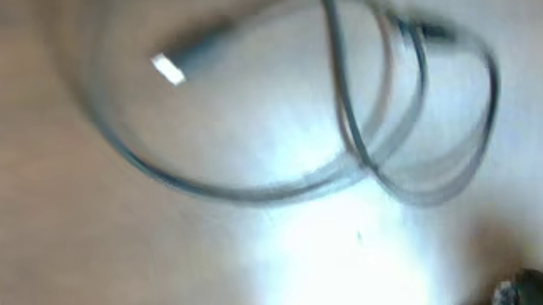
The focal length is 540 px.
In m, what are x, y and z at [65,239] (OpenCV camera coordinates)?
(-0.102, 0.043, 0.271)

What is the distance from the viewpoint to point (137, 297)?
1.010 feet

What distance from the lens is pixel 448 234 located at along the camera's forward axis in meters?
0.407

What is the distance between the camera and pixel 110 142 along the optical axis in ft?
0.840

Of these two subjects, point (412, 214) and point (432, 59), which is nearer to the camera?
point (432, 59)

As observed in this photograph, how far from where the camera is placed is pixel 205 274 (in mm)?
322

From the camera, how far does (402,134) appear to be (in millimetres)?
337

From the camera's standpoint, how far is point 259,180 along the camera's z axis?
0.306 m

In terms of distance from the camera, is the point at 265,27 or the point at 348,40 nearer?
the point at 265,27

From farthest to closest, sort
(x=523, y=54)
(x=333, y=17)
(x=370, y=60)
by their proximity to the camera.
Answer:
1. (x=523, y=54)
2. (x=370, y=60)
3. (x=333, y=17)

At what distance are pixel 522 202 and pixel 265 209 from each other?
0.748 ft

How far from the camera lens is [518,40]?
1.129 ft

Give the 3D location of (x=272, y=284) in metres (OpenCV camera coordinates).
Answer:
(0.000, 0.082, 0.350)

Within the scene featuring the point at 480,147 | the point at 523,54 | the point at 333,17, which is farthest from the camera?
the point at 480,147

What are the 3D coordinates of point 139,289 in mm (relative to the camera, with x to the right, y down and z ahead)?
(-73, 75, 305)

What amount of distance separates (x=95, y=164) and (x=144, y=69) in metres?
0.052

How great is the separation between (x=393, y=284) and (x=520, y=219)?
0.397 feet

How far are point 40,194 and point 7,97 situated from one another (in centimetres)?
5.1

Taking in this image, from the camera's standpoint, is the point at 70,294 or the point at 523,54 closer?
the point at 70,294

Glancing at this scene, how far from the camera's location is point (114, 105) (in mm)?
248

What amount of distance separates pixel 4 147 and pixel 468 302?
0.382m

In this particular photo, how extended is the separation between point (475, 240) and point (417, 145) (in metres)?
0.123

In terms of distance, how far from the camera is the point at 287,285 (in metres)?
0.357
